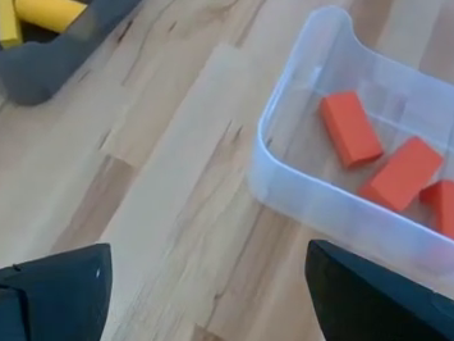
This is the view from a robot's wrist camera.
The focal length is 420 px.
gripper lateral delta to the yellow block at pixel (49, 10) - Left: 11.4 cm.
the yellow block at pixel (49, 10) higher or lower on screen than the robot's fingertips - Higher.
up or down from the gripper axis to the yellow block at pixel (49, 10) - Up.
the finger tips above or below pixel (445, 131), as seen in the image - Below.
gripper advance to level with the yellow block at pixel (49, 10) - 28.1 cm.
